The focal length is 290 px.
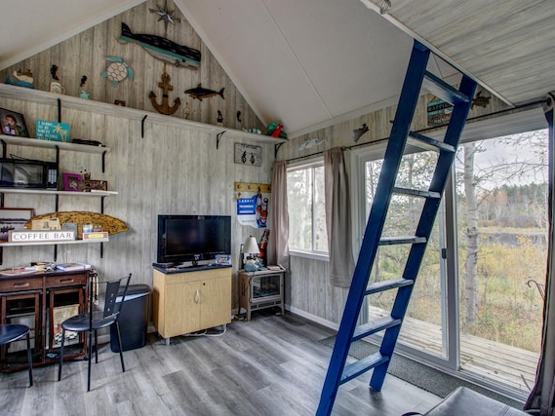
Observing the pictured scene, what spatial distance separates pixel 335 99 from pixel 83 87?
2801 mm

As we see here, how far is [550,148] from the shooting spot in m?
2.02

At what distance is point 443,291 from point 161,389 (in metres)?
2.51

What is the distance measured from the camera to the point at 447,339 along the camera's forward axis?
8.58ft

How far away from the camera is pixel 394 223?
311 cm

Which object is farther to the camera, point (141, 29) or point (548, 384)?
point (141, 29)

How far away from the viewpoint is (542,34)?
4.09 ft

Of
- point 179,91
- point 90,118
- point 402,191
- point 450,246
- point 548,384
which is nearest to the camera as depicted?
point 402,191

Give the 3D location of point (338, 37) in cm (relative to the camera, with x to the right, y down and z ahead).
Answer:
(59, -166, 286)

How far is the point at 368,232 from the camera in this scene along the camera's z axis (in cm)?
153

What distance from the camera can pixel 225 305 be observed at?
11.3 feet

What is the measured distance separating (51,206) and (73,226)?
0.98ft

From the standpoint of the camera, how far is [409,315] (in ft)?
9.63

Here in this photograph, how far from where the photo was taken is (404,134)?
1.47 meters

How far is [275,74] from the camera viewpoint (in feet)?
12.1

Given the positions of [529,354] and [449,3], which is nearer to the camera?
[449,3]

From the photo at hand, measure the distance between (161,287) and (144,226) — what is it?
0.77 metres

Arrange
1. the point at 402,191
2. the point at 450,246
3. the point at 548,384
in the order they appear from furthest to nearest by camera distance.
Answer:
the point at 450,246, the point at 548,384, the point at 402,191

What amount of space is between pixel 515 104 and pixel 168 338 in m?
3.70

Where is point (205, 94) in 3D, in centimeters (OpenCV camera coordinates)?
(-98, -155, 394)

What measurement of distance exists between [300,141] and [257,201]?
106 centimetres

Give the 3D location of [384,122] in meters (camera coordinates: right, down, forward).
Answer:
(1.12, -0.90, 3.10)

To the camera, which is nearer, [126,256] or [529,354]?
[529,354]
